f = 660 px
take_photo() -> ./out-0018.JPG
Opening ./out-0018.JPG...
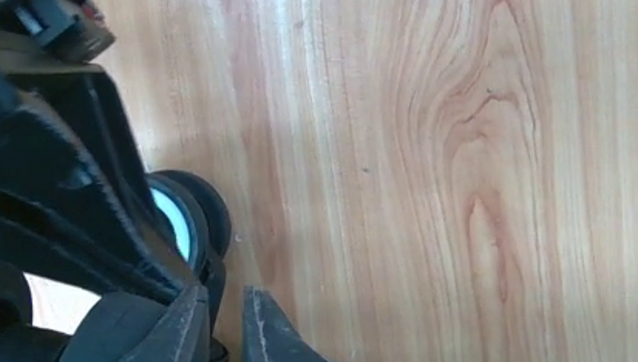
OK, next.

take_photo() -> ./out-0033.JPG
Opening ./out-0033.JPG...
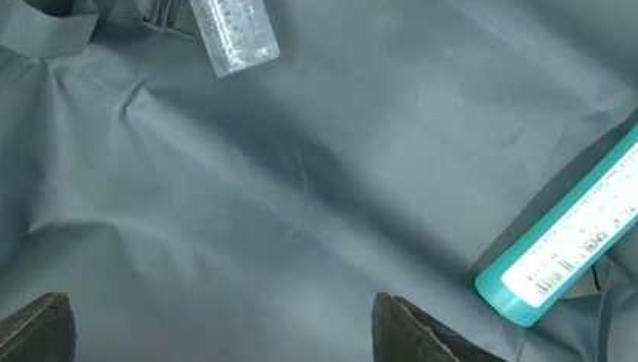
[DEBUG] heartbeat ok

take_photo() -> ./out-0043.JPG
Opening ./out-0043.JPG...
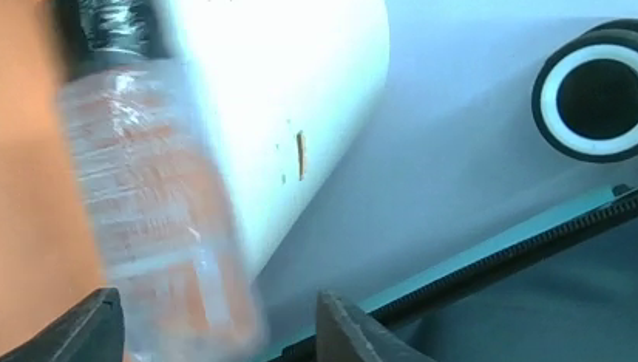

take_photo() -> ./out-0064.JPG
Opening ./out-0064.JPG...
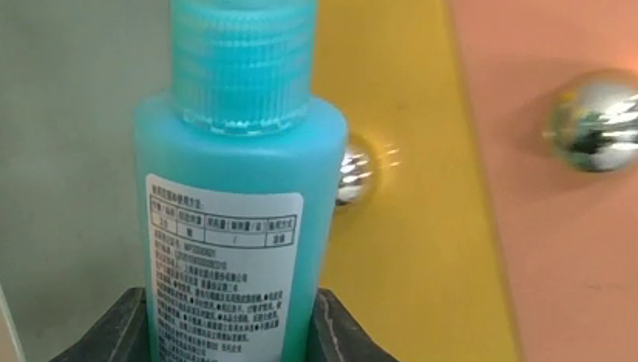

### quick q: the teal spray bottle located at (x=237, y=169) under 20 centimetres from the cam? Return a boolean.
True

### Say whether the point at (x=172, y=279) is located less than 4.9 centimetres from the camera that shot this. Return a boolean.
False

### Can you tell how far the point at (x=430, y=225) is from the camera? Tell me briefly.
I'd say 18.7 centimetres.

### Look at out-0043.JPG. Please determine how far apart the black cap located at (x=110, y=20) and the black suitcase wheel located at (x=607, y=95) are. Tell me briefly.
approx 20.8 centimetres

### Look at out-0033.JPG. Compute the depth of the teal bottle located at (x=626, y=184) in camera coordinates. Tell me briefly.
Approximately 34.1 centimetres.

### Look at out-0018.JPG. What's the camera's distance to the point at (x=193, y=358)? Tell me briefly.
I'd estimate 10.9 centimetres.

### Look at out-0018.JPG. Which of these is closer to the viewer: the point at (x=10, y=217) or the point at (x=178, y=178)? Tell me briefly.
Pretty sure it's the point at (x=10, y=217).

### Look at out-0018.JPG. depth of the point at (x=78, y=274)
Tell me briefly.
The depth is 16.7 centimetres.

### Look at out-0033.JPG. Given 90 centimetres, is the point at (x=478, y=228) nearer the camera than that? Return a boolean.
True

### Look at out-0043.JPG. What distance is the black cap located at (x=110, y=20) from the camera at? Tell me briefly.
The black cap located at (x=110, y=20) sits about 17.2 centimetres away.

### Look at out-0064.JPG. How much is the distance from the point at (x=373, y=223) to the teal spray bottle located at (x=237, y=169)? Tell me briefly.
Best guess: 11.3 centimetres.

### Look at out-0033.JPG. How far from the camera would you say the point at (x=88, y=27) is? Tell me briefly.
About 30.6 centimetres from the camera.

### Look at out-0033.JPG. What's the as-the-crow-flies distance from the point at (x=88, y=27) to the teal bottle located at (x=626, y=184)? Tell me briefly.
That's roughly 26.7 centimetres.

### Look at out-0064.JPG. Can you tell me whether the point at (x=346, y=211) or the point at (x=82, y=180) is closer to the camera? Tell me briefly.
That's the point at (x=346, y=211).

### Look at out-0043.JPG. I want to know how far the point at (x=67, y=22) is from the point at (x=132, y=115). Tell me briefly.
Close to 3.0 centimetres.

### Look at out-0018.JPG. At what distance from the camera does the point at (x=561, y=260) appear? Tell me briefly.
I'd say 30.2 centimetres.

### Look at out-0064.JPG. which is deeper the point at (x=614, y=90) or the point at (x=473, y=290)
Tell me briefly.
That's the point at (x=473, y=290).

